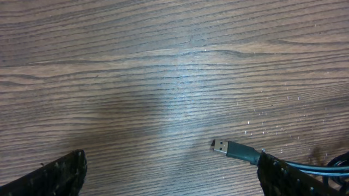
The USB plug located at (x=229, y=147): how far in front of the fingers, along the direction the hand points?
0.061m.

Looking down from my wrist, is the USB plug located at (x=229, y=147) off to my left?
No.

